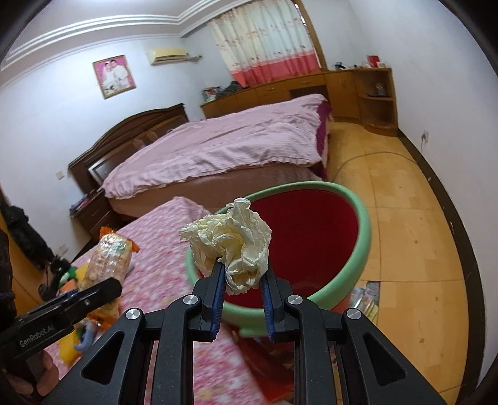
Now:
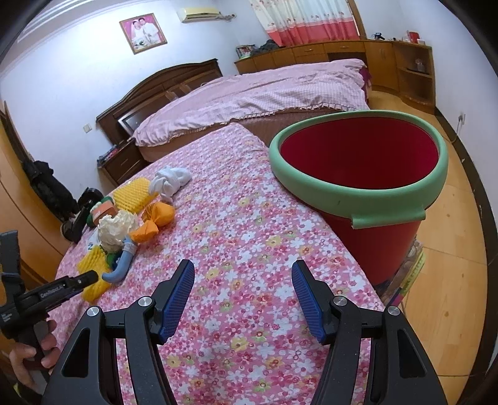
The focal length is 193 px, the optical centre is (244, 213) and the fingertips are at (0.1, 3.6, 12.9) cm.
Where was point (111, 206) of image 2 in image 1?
[74, 284]
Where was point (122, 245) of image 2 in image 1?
[85, 325]
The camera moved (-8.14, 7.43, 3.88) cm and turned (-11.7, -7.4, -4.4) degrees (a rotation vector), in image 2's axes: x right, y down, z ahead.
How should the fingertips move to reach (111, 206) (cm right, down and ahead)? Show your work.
Same point in image 1: (74, 284)
Lens distortion: too large to triangulate
Depth: about 26.2 cm
Right of the camera: about -21.9 cm
Down from the camera: about -1.2 cm
Offset = (right, down, depth) - fingertips = (-21.9, -1.2, 26.2) - (0.1, 3.6, 12.9) = (-22.0, -4.8, 13.3) cm
Is that point where the fingertips would close? no
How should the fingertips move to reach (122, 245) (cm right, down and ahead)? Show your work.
Same point in image 1: (85, 325)
Lens distortion: too large to triangulate
Depth: about 21.7 cm
Right of the camera: about -16.3 cm
Down from the camera: about 4.3 cm
Offset = (right, down, depth) - fingertips = (-16.3, 4.3, 21.7) - (0.1, 3.6, 12.9) = (-16.4, 0.7, 8.8) cm
Is that point where the fingertips would close? no
